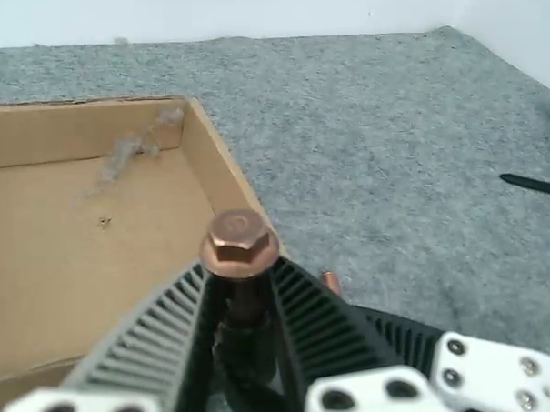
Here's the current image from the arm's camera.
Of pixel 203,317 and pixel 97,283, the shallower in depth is pixel 203,317.
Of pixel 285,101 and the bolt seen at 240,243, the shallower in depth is the bolt seen at 240,243.
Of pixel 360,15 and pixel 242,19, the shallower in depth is pixel 242,19.
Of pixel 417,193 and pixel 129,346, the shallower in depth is pixel 129,346.
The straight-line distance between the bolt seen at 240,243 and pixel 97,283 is 0.165 meters.
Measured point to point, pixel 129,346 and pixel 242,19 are 0.481 meters apart.
